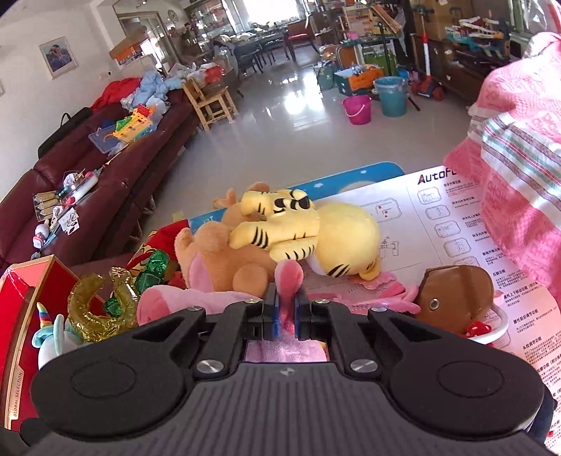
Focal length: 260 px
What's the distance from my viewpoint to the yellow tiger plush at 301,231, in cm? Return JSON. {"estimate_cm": 31}
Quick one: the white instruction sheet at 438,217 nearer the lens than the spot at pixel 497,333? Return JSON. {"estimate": false}
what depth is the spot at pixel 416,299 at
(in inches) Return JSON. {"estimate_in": 11}
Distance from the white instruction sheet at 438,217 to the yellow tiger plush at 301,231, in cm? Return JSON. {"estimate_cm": 23}
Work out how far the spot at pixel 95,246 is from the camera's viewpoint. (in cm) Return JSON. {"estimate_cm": 105}
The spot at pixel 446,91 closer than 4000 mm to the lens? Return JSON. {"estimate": true}
